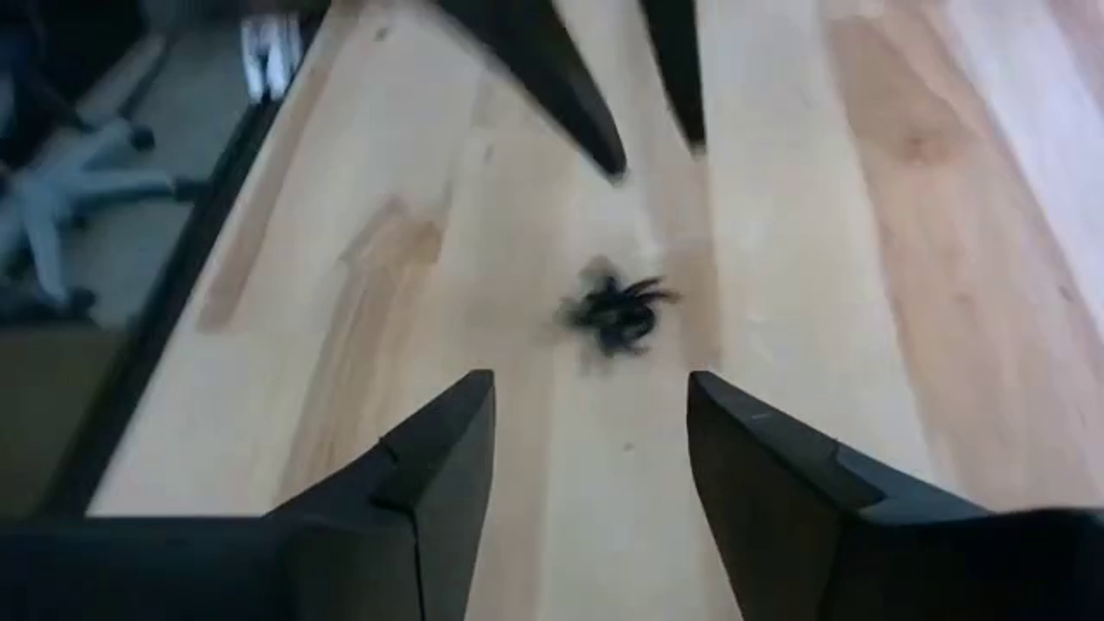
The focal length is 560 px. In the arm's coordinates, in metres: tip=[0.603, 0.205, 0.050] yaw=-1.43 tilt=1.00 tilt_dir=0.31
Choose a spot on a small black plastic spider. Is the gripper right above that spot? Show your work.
Small black plastic spider: pixel (616, 311)
Where the gripper would land: (627, 470)
Offset right in the image ≈ 0.001 m
Offset up in the image ≈ 0.045 m
Image right, in the arm's axes = (cos(yaw), sin(yaw)) = (cos(-1.43), sin(-1.43)) = (0.140, -0.990)
Image up, in the arm's axes = (-sin(yaw), cos(yaw)) = (0.990, 0.140)
Move = offset right × image right + offset up × image up = 0.001 × (0.140, -0.990) + 0.045 × (0.990, 0.140) = (0.045, 0.005) m
Target = tip + move = (0.603, 0.205) + (0.045, 0.005) = (0.648, 0.210) m
Length of the move = √(0.045² + 0.005²) = 0.045 m
Lined up (within 0.02 m)? 0.045 ≥ 0.02, so no
